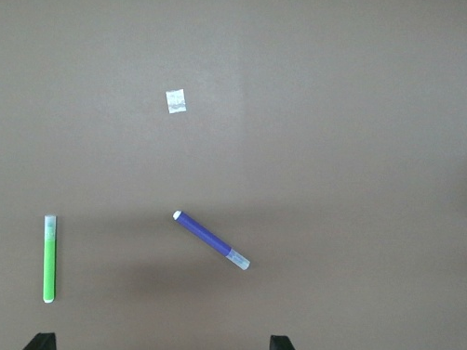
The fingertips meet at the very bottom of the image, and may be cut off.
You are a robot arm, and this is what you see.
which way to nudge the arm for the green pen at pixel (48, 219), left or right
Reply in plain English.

With the gripper as reference, the green pen at pixel (48, 219) sits to the left.

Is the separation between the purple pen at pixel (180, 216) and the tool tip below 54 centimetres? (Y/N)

Y

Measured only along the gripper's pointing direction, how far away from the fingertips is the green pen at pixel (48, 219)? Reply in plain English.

Projected onto the approach axis, the distance from the fingertips to the green pen at pixel (48, 219) comes to 35.7 centimetres.

